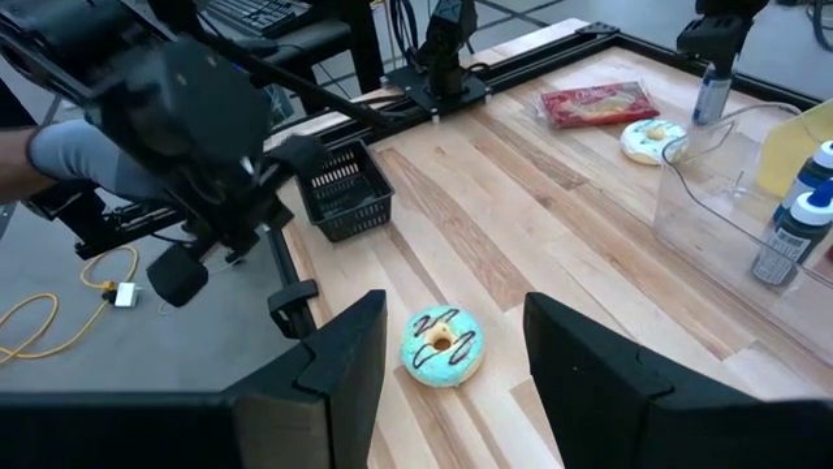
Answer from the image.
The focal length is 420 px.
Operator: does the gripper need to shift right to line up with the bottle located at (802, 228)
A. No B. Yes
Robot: B
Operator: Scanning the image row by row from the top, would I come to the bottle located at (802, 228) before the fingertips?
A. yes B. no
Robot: A
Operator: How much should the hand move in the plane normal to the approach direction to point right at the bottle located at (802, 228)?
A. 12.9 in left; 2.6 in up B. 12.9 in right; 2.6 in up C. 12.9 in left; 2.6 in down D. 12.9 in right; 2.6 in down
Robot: D
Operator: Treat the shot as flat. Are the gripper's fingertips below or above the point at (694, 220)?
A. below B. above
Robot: A
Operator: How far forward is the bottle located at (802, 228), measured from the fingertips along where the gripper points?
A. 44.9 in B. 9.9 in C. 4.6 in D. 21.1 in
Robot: B
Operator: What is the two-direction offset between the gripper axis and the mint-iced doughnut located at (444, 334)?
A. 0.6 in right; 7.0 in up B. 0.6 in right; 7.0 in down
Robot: B
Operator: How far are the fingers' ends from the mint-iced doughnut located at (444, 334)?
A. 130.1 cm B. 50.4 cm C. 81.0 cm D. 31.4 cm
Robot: D
